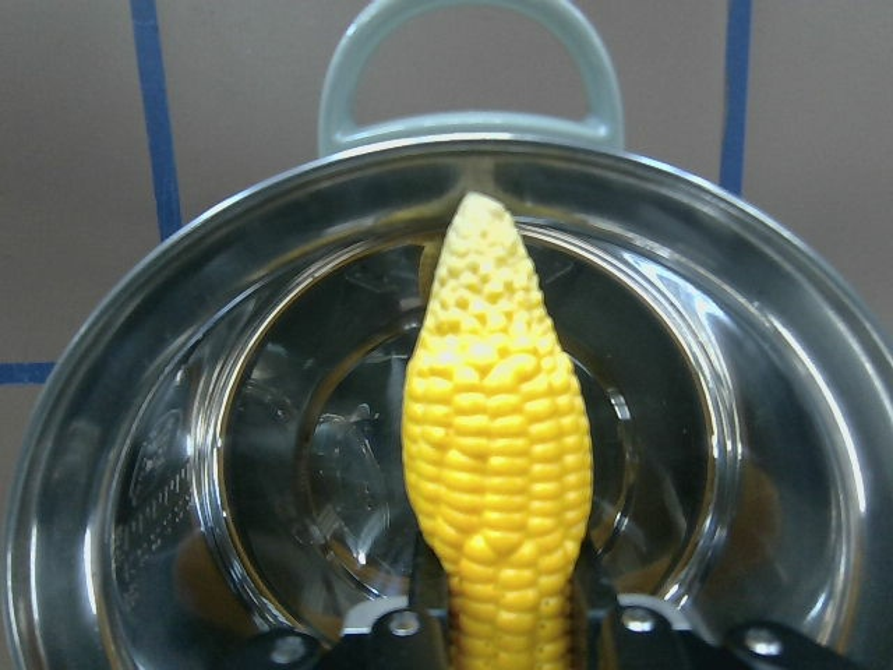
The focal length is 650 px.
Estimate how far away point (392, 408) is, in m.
0.248
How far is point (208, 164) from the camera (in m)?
0.267
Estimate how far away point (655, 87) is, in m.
0.265
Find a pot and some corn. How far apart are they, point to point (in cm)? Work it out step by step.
Pot: at (209, 496), depth: about 22.4 cm
Corn: at (497, 452), depth: about 12.5 cm
Gap in the image plane: about 9.9 cm
Depth gap = 22.4 - 12.5 = 9.9 cm
Distance = sqrt(gap in the image plane^2 + depth gap^2) = sqrt(9.9^2 + 9.9^2) = 14.0 cm
